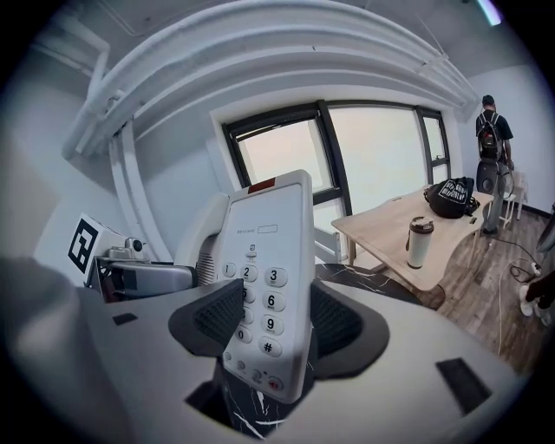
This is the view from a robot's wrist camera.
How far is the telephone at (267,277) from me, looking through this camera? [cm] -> 9.4cm.
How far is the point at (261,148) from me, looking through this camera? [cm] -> 112.8cm.
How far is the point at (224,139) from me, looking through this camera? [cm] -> 95.3cm.
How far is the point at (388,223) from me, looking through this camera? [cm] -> 68.9cm.
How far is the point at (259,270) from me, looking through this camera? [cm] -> 9.7cm.
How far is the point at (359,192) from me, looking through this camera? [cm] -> 124.4cm.
